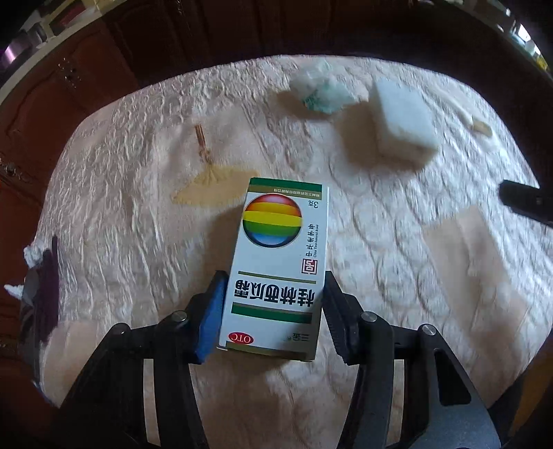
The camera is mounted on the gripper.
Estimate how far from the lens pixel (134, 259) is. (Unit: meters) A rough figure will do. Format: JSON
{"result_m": 0.14}
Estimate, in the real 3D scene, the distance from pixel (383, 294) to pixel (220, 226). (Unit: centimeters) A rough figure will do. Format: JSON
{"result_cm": 12}
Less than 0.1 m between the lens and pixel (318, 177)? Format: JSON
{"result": false}
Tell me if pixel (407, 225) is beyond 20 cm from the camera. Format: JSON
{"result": false}
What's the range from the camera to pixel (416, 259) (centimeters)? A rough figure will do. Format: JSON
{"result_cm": 13}
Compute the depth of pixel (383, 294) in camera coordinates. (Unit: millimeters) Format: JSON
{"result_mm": 120}
